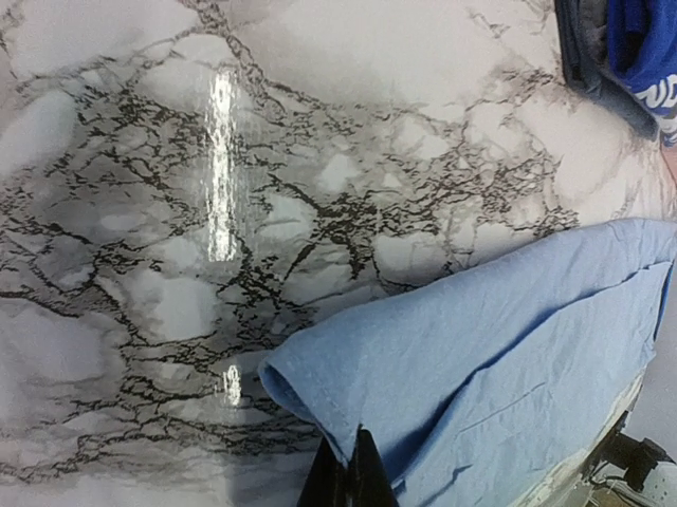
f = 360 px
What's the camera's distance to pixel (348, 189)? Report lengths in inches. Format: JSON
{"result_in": 4.9}
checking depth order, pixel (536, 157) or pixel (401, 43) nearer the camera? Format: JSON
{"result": "pixel (401, 43)"}
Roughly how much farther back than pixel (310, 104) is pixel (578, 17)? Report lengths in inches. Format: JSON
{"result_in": 2.1}
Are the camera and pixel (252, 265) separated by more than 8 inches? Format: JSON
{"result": false}
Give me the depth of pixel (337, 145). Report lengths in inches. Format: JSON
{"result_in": 4.7}
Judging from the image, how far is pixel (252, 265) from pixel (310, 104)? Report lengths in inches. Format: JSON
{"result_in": 2.2}
